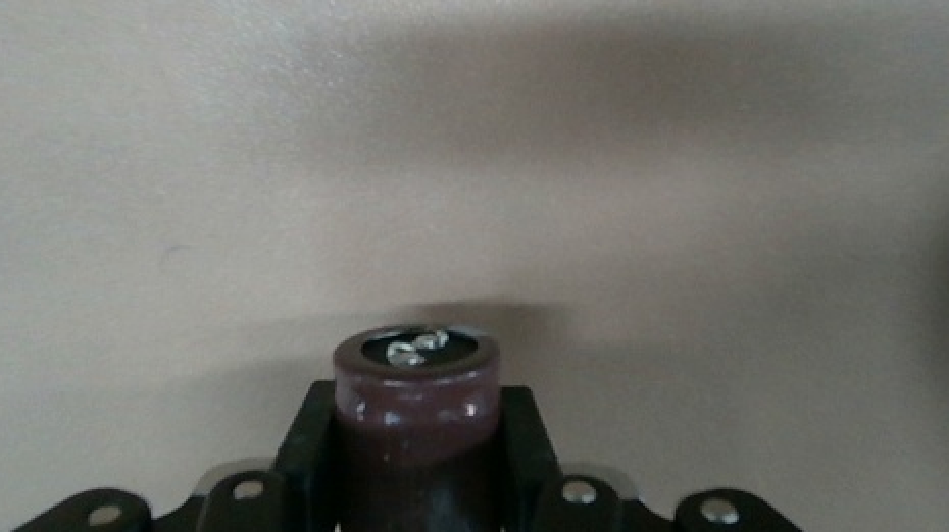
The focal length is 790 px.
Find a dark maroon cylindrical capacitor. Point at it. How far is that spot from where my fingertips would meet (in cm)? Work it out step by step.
Where the fingertips would meet: pixel (422, 454), depth ≈ 16.4 cm
Dark maroon cylindrical capacitor: pixel (417, 392), depth ≈ 13.0 cm
Ahead = object depth - fingertip depth = 13.0 - 16.4 = -3.4 cm
Right of the fingertips ≈ 0.1 cm
Down from the fingertips ≈ -2.3 cm
Total distance = √(ahead² + right² + down²) = √((-3.4)² + 0.1² + (-2.3)²) = 4.1 cm
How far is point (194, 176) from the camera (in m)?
0.174
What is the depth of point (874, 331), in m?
0.162
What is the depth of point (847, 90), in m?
0.157
